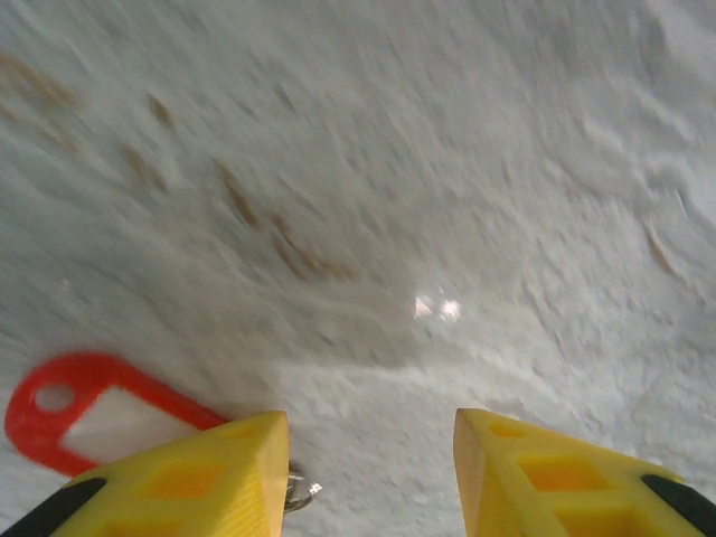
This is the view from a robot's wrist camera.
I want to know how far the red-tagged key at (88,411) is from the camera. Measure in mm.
86 mm
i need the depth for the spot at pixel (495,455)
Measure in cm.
7.0 cm
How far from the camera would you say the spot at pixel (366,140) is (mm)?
79 mm
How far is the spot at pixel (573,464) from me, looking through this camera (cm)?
7.0 cm
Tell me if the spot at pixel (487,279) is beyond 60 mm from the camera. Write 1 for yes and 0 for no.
1
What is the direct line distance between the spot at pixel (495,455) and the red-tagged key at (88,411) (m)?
0.077 m
